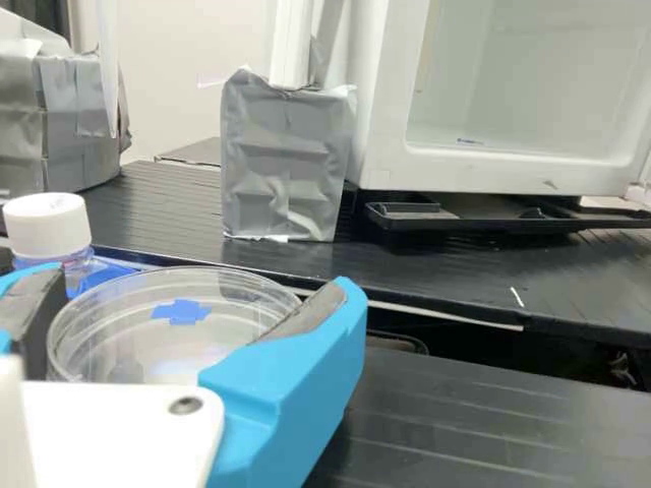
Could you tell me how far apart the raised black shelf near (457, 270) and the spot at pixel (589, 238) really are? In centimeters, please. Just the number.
19.0
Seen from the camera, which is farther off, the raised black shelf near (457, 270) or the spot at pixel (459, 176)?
spot at pixel (459, 176)
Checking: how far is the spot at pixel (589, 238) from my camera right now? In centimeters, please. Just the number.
42.8
